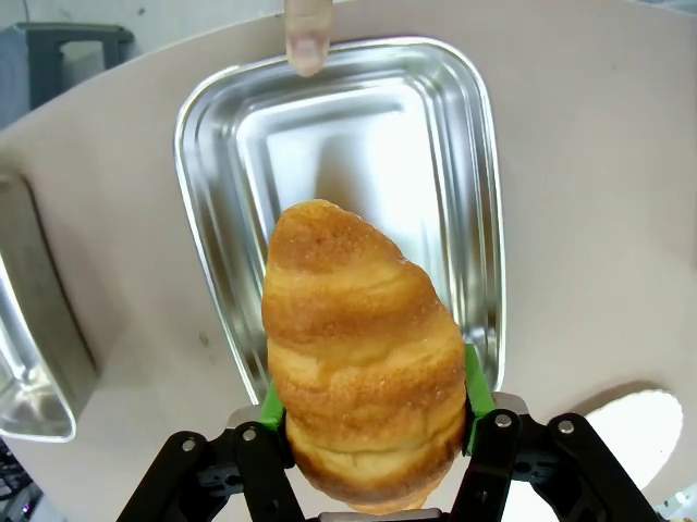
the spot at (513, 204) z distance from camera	0.21 meters.
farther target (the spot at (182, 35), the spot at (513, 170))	The spot at (182, 35).
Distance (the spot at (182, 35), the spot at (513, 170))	1.04 meters.
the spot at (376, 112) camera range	0.19 meters.
